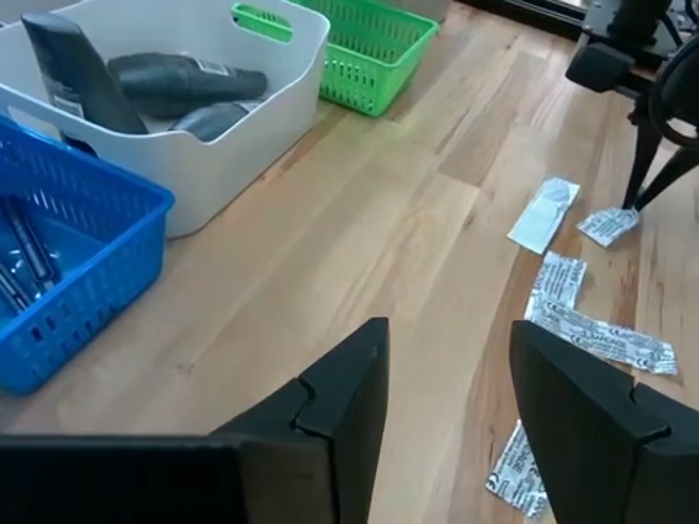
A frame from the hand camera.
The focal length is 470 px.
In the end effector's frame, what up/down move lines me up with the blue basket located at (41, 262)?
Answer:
30 millimeters down
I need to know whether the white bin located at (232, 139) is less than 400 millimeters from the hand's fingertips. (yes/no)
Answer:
yes
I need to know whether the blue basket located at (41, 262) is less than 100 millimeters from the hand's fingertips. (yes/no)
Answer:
no
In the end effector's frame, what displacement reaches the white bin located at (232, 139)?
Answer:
117 millimeters left, 31 millimeters up, 194 millimeters forward
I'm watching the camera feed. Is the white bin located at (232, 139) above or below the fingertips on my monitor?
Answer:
above
